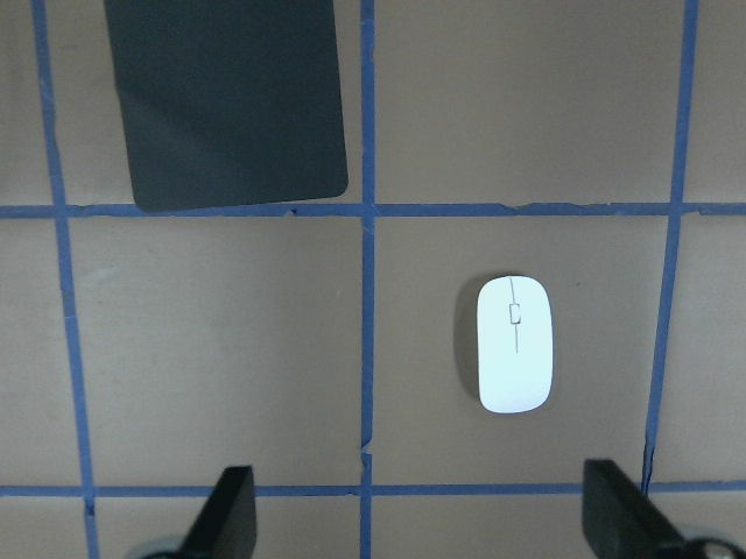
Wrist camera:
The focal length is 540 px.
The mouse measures 2 inches across.
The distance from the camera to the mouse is 16 inches.
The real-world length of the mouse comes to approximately 4 inches.
